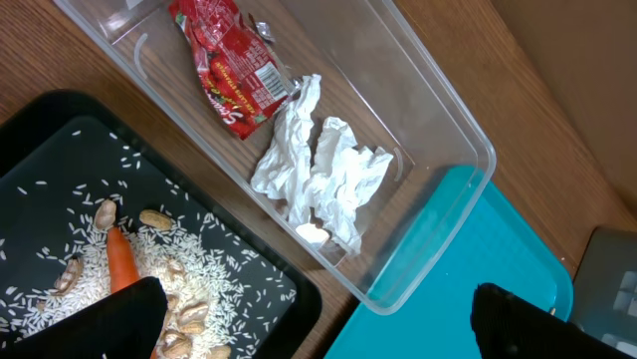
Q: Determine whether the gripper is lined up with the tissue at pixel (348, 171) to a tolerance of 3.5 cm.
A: No
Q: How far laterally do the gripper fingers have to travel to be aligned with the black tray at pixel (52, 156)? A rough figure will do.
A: Left by 21 cm
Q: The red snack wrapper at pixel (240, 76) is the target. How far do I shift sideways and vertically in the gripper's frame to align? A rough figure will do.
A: Left by 7 cm, up by 3 cm
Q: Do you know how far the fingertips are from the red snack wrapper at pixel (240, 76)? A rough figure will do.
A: 23 cm
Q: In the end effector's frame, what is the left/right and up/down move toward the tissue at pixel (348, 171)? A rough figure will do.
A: Right by 3 cm, down by 6 cm
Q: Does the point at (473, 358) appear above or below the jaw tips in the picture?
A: Below
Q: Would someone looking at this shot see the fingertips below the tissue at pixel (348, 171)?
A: Yes
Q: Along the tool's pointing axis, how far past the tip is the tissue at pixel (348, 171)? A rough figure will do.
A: 22 cm
